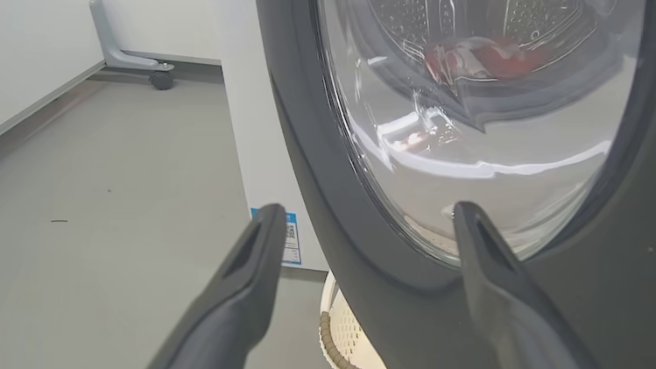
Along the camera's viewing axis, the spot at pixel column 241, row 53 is 48.7 cm out.
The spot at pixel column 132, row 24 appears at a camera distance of 114.8 cm.
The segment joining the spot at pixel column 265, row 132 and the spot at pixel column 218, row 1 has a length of 16.4 cm.
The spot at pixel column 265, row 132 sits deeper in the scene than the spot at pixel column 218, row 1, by 9.6 cm.
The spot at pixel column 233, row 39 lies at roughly 47.7 cm from the camera.
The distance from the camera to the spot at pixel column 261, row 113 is 53.1 cm.
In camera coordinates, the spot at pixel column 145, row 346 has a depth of 53.7 cm.
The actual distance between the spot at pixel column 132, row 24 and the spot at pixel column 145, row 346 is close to 91.6 cm.
